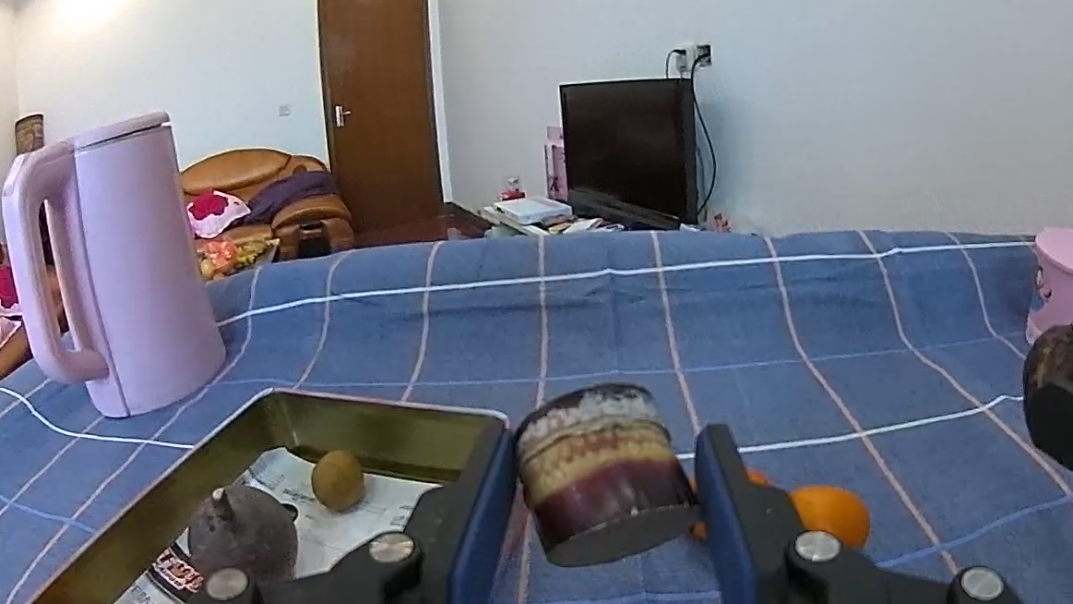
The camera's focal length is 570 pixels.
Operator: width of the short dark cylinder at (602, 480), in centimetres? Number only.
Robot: 3.1
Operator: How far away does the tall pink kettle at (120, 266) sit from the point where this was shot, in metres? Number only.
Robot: 0.292
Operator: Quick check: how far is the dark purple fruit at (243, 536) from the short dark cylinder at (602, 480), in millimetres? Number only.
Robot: 165
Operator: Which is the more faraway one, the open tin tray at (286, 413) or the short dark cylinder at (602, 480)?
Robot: open tin tray
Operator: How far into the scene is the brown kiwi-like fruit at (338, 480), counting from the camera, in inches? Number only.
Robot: 9.2
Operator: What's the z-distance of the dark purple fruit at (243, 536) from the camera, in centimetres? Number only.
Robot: 17.0
